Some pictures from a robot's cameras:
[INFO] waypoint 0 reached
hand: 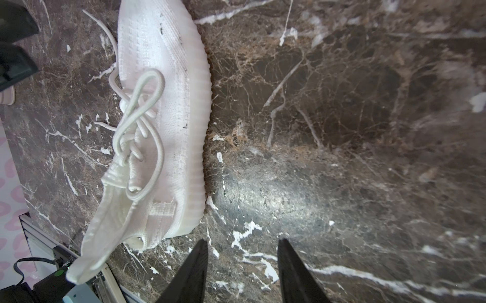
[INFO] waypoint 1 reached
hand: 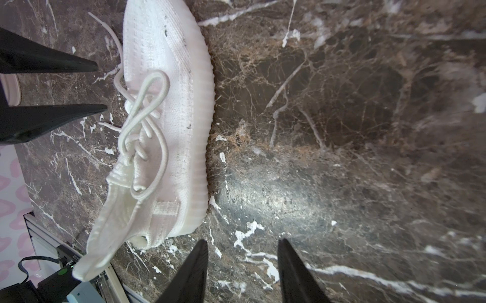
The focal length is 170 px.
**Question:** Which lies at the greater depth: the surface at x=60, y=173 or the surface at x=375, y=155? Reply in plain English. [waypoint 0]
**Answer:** In terms of distance to the camera, between the surface at x=60, y=173 and the surface at x=375, y=155 the larger belongs to the surface at x=60, y=173.

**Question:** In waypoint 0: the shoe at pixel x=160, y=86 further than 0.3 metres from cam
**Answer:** no

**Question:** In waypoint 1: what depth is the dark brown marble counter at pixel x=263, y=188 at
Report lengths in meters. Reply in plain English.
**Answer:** The distance from the camera to the dark brown marble counter at pixel x=263, y=188 is 0.175 metres.

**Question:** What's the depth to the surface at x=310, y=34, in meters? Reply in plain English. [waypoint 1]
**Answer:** The estimated depth of the surface at x=310, y=34 from the camera is 0.131 metres.

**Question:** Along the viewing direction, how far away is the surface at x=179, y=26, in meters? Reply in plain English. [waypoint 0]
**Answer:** By my estimate, the surface at x=179, y=26 is 0.145 metres from the camera.

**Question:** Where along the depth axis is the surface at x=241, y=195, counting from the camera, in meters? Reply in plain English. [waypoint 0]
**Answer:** The distance from the camera to the surface at x=241, y=195 is 0.185 metres.

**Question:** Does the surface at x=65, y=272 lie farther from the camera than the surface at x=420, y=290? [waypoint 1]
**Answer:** yes

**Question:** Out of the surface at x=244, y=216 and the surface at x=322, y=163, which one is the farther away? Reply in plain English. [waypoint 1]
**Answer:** Of the surface at x=244, y=216 and the surface at x=322, y=163, the more remote from the camera is the surface at x=244, y=216.

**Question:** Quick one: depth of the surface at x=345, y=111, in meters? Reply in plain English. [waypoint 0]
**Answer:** From the lens, the surface at x=345, y=111 is about 0.131 metres away.

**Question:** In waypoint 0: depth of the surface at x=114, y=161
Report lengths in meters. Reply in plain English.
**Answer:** The surface at x=114, y=161 lies at roughly 0.150 metres from the camera.

